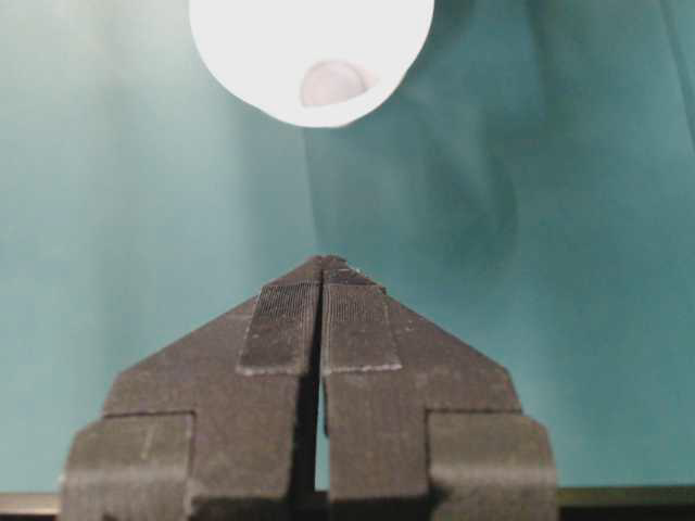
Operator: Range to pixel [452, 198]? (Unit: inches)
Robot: about 11.1 inches
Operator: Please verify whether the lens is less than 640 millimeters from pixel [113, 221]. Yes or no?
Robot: yes
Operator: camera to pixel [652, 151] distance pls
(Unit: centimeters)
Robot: about 28.0 centimeters
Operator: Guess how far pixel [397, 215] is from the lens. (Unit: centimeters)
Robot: about 28.1 centimeters
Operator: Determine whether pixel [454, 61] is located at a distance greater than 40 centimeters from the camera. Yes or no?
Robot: no
